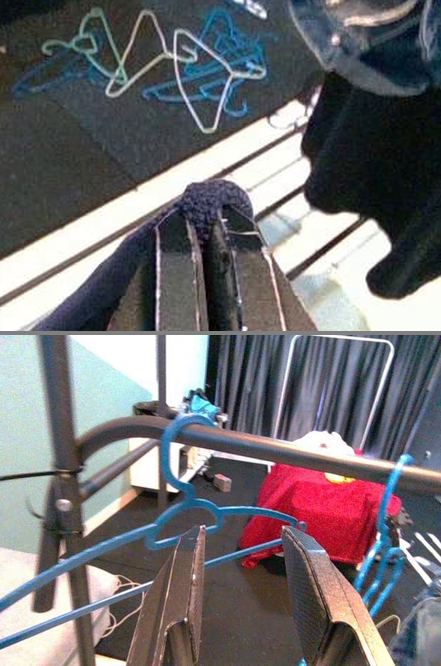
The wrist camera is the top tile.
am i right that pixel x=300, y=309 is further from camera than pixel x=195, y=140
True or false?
false
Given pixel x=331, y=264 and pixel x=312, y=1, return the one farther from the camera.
pixel x=331, y=264
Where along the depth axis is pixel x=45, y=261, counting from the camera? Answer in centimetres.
97 cm
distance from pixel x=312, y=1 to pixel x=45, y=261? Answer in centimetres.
68 cm
